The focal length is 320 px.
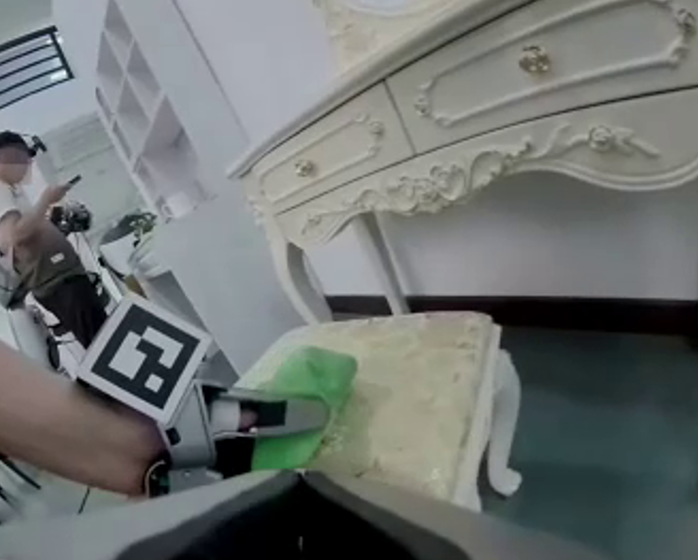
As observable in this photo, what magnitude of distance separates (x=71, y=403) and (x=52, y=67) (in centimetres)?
435.7

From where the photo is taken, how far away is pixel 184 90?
3.944 feet

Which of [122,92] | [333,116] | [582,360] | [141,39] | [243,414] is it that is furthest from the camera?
[122,92]

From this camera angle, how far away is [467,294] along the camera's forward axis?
1.082 meters

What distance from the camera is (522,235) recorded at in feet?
2.851

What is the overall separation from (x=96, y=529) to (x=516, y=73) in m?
0.486

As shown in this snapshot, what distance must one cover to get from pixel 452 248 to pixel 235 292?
0.896 metres

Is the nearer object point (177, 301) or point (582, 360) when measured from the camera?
point (582, 360)

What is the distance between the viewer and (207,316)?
1.247 meters

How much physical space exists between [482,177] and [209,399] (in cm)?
43.0

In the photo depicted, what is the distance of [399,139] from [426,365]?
0.342 meters

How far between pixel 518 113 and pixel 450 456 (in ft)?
1.265

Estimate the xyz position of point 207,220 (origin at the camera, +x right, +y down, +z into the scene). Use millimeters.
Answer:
(-589, -263, 1266)

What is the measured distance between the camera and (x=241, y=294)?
1.359 metres

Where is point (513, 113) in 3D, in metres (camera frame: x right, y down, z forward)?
(0.204, -0.204, 0.363)

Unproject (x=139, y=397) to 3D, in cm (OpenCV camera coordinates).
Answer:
(-12.4, 6.9, 15.8)

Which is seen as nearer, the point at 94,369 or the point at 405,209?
the point at 94,369

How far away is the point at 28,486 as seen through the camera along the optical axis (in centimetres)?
113.2

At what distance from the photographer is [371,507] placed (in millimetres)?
76

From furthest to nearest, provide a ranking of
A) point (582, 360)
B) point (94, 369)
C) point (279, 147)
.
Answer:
point (582, 360)
point (279, 147)
point (94, 369)

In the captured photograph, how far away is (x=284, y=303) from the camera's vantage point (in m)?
1.502

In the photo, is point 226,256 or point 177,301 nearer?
point 226,256

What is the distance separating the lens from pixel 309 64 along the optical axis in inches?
38.21
